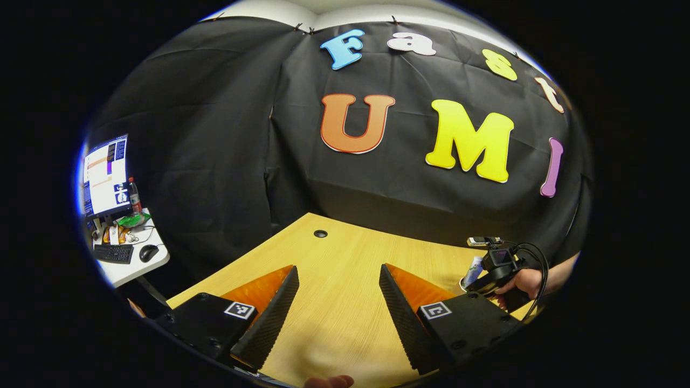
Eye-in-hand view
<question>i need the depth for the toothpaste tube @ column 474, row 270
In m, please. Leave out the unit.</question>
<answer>0.301</answer>
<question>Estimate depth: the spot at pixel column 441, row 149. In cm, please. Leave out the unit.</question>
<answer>53.3</answer>
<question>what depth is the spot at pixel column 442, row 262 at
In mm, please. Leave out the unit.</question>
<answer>511</answer>
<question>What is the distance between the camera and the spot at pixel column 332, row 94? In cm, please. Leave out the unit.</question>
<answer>62.5</answer>
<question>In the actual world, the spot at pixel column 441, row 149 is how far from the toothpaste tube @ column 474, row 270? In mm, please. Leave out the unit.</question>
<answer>469</answer>
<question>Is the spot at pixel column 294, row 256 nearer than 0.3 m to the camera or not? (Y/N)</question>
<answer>N.</answer>
